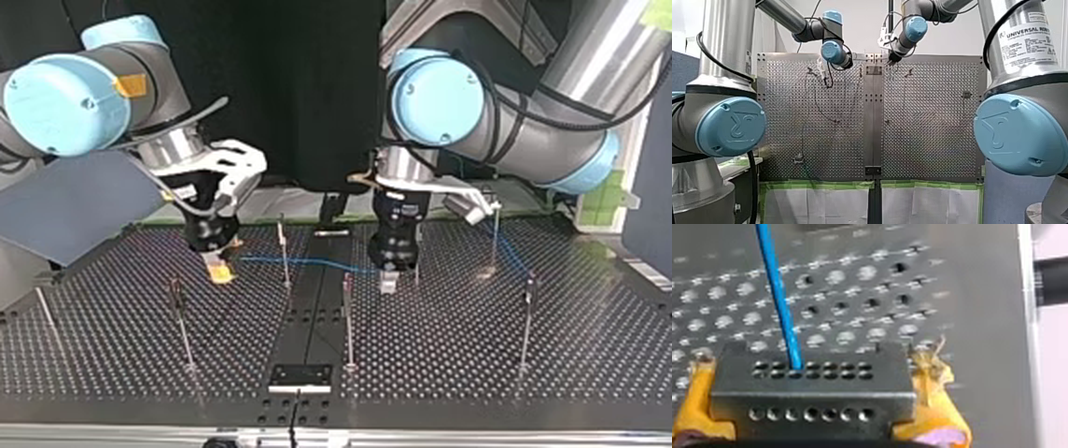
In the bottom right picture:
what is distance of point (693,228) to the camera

14.8 inches.

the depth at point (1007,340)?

14.8 inches.

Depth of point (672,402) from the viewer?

16.2 inches.

